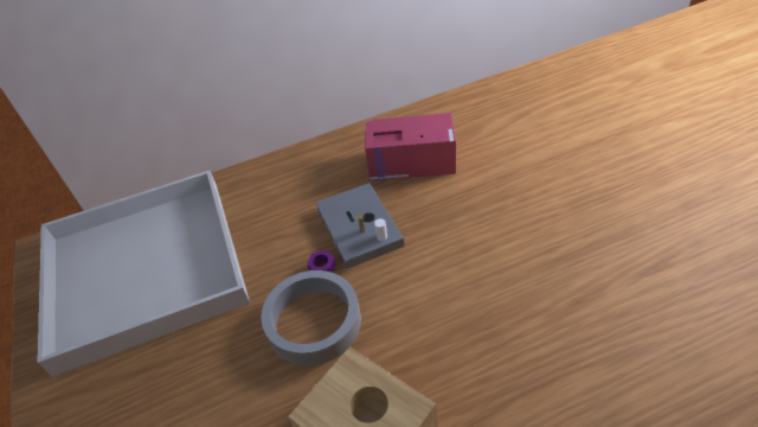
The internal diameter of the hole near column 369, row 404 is 3.1 centimetres.
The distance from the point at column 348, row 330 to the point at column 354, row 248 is 10.7 centimetres.
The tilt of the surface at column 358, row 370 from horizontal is 0 deg.
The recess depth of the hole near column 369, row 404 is 2.4 centimetres.
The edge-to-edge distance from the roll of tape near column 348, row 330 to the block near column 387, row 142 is 15.8 centimetres.
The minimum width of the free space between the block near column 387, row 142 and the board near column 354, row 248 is 1.8 centimetres.
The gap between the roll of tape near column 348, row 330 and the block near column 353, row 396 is 2.2 centimetres.
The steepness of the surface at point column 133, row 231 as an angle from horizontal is 0 deg.
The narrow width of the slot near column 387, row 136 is 1.8 centimetres.
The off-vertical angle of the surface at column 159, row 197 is 1 deg.
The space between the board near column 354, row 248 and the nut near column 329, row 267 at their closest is 0.8 centimetres.
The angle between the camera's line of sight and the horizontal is 46 deg.
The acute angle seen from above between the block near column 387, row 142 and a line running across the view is 1 deg.
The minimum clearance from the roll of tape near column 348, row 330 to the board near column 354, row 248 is 2.4 centimetres.
